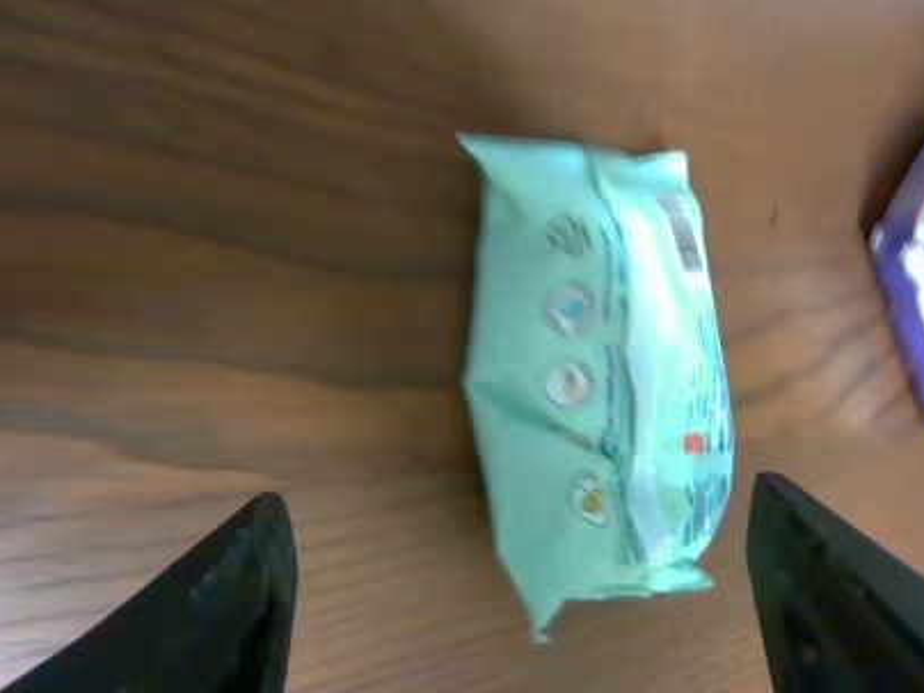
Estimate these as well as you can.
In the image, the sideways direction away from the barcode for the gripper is left.
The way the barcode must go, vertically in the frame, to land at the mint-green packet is down.
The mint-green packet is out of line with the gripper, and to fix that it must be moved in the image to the left.
